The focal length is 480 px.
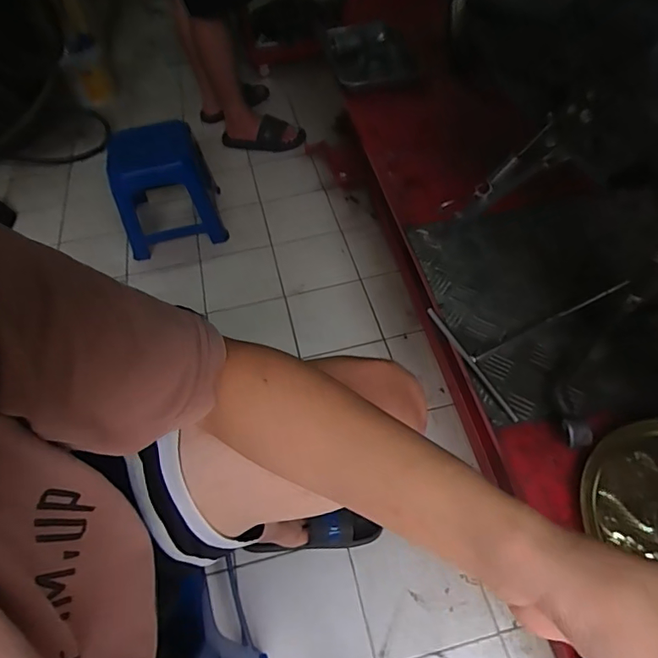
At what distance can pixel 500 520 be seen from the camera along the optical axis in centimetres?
22.4

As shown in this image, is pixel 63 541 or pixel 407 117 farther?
pixel 407 117

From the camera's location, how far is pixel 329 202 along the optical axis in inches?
59.40

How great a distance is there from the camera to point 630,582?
196 millimetres

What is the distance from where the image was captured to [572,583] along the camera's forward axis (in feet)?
0.654

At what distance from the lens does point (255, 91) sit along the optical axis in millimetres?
1955

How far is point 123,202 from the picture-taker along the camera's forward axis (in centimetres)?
125.4

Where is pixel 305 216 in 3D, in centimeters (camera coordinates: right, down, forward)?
(-6.9, -33.6, 144.2)

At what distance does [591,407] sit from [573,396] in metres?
0.029

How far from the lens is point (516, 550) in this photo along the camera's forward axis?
213 mm

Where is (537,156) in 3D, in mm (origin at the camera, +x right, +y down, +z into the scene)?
(242, -200, 561)

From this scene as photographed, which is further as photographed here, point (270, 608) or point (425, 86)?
point (425, 86)

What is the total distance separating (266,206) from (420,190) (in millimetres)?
722

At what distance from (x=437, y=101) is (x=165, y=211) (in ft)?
2.940

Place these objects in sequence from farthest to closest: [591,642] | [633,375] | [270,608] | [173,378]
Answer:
[270,608] → [633,375] → [173,378] → [591,642]

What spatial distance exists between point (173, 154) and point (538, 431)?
1.063 meters

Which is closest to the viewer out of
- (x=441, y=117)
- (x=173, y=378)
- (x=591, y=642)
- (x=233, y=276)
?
(x=591, y=642)

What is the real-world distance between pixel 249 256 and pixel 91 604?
1066mm

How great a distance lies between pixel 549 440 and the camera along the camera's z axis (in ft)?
2.004

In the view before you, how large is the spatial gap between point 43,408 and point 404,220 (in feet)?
2.418

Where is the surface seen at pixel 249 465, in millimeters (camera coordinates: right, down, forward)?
(-69, 118, 420)

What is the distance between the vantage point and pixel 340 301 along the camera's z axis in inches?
48.10

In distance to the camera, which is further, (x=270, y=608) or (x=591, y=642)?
(x=270, y=608)
